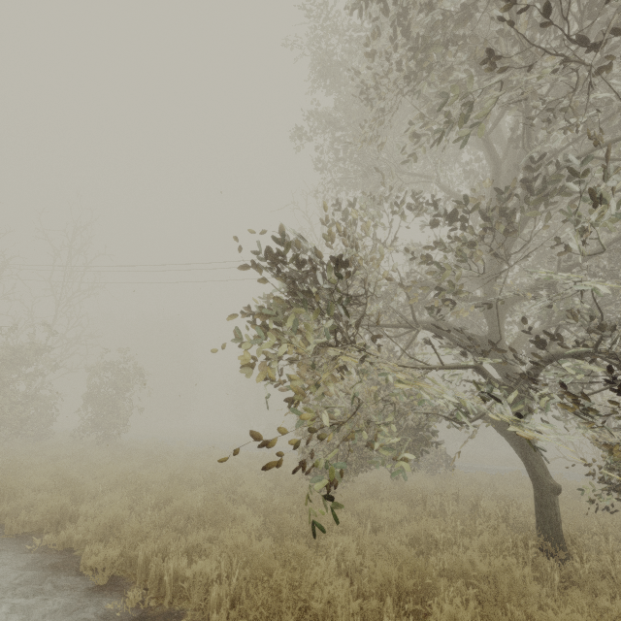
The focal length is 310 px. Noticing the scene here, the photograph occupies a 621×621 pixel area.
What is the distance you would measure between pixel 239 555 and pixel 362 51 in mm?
11063

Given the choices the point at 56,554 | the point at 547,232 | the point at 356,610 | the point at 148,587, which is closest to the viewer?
the point at 356,610

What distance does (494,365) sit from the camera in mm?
6898

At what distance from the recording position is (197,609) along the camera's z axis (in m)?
3.94

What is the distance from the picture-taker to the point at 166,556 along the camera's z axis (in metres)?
4.84

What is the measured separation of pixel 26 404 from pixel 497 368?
1984 centimetres

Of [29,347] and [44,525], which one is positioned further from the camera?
[29,347]

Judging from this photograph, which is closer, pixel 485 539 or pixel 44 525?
pixel 485 539

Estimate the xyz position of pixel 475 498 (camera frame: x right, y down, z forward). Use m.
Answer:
(4.49, 5.09, 8.42)

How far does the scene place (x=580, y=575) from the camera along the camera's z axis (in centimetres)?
480

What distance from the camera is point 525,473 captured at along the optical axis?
20.0 meters

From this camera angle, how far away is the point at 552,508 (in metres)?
5.79

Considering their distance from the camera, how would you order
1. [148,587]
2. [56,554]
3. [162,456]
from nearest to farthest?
1. [148,587]
2. [56,554]
3. [162,456]

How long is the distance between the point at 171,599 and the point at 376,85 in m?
8.68

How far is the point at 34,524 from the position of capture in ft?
19.8

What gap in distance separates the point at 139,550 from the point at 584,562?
681cm

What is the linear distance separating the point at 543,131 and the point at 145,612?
1420 cm

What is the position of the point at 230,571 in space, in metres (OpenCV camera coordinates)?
(-1.13, 3.66, 4.37)

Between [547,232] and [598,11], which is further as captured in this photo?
[547,232]

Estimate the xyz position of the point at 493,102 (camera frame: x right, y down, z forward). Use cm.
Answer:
(198, -226, 337)

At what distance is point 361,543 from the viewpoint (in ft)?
17.1

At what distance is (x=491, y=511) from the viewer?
7.83m
